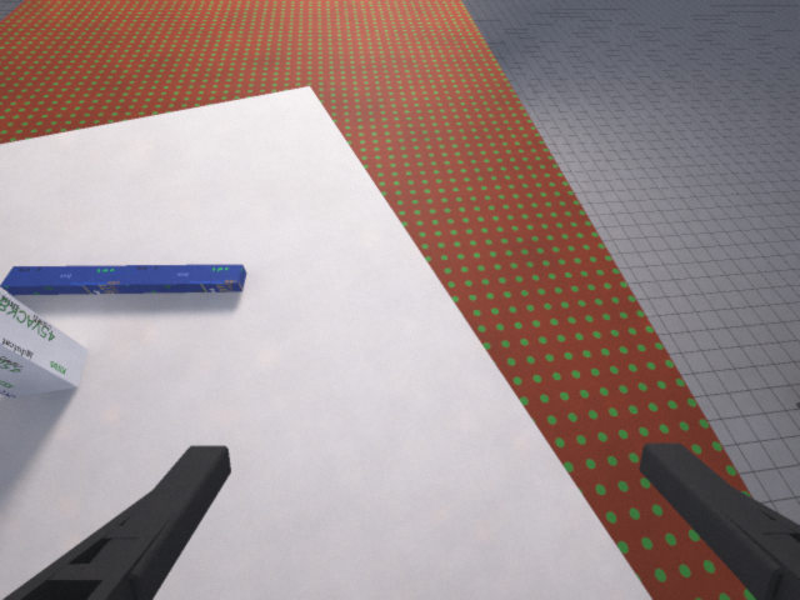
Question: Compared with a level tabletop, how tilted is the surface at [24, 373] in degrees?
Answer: 90

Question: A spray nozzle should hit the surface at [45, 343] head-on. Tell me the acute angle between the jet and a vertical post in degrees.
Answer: 90

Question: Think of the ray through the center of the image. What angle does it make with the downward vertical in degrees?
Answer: 34

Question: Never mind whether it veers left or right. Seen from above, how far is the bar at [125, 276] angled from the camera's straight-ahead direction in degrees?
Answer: 84

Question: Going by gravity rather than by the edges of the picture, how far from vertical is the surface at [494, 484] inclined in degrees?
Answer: 90

